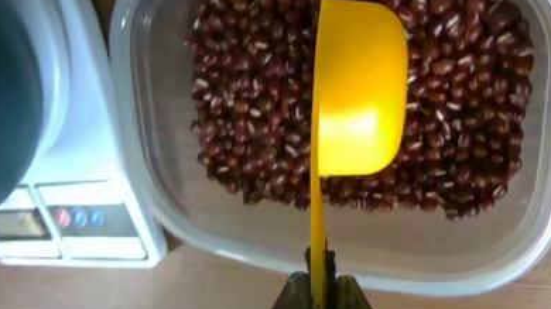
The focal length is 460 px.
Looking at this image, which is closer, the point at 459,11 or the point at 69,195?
the point at 459,11

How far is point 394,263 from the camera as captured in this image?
23.6 centimetres

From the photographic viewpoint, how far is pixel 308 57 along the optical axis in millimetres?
176

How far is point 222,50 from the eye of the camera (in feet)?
0.62

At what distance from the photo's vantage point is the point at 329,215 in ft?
0.80

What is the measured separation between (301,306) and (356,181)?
11.7 centimetres

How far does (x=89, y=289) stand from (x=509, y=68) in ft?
1.05

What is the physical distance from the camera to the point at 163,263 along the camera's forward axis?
1.016 ft

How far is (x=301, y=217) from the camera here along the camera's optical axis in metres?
0.25

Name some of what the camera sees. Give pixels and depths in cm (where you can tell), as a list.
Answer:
- yellow scoop (355, 88)
- beans (448, 144): 16.9 cm
- clear container (546, 227)

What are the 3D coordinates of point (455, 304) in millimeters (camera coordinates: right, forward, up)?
(92, 228, -76)

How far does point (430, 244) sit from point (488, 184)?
68mm

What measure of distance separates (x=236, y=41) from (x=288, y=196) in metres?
0.07

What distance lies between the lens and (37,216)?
0.32 m

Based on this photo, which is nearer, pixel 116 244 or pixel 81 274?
pixel 116 244

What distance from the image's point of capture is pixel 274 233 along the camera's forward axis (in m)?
0.26

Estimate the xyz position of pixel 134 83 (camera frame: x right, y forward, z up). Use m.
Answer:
(-0.078, 0.266, 0.040)

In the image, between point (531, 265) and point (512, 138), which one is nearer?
point (512, 138)
